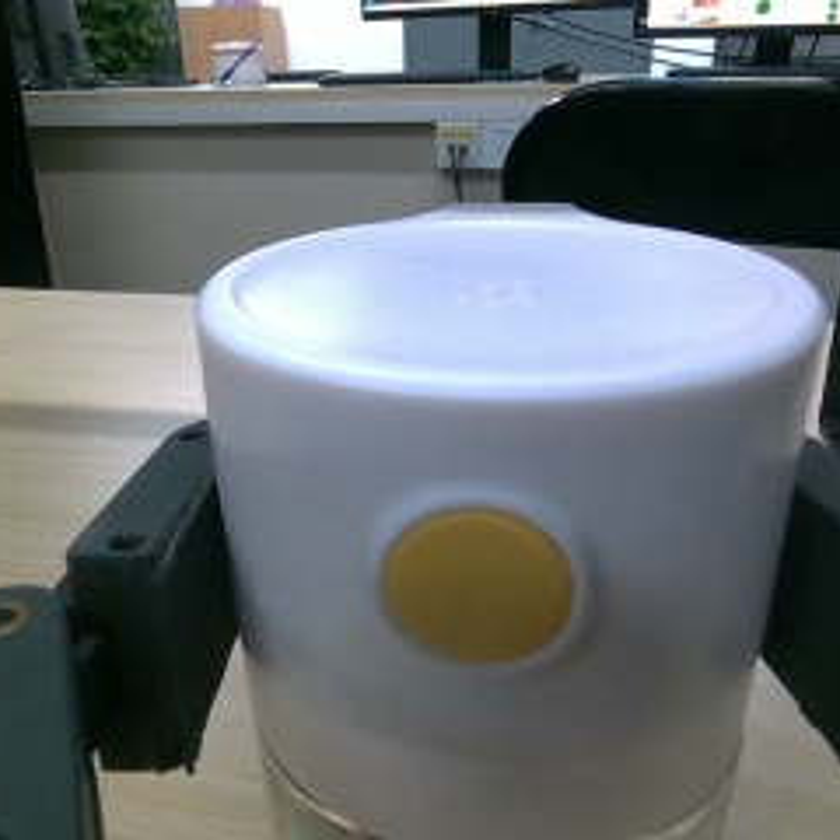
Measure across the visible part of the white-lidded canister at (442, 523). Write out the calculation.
Actual size ~ 5.3 cm
Endpoints: (229, 523), (782, 523)
Size in the image = 782 - 229 = 553 px
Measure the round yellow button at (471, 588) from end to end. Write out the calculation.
Actual size ~ 1.5 cm
Endpoints: (383, 588), (572, 588)
Size in the image = 572 - 383 = 189 px
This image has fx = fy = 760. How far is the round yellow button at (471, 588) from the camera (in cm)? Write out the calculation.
Depth = focal length * actual size / size in the image = 760 * 1.5 / 189 = 6.0 cm
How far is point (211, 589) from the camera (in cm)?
8.1
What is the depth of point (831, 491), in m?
0.078
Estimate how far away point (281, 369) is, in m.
0.061
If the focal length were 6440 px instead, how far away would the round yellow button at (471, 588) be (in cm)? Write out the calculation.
Depth = focal length * actual size / size in the image = 6440 * 1.5 / 189 = 51.1 cm
